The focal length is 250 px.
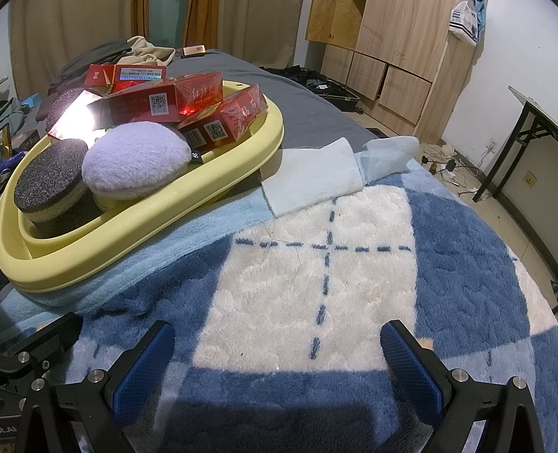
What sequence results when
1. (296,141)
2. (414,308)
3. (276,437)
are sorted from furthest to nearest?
(296,141) > (414,308) > (276,437)

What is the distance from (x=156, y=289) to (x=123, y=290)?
0.71 inches

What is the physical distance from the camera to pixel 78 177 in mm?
110

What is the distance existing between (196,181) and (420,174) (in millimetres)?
184

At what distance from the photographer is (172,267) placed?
11.6 cm

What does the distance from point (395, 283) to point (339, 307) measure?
3.5 cm

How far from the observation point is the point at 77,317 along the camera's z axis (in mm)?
92

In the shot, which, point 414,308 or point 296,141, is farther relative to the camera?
point 296,141

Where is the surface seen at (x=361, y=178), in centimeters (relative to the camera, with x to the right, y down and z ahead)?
(6.0, -3.5, 17.1)

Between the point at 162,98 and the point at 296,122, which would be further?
the point at 296,122

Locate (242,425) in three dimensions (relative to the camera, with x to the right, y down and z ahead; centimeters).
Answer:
(-1.4, 7.6, 7.2)

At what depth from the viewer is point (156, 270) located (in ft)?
0.367

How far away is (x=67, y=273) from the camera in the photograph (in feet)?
0.269

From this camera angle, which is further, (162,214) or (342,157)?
(342,157)

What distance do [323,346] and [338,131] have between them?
0.221m

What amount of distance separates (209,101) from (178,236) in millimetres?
98

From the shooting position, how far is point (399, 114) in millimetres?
1255

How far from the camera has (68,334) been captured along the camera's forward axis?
0.275 ft

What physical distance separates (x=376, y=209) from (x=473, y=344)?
10.2 centimetres

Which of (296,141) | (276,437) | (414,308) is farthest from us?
(296,141)

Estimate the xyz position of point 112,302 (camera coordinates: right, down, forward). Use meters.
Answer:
(-0.084, 0.036, 0.100)

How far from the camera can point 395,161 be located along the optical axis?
0.628 feet

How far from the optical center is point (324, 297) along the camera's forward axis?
0.369ft
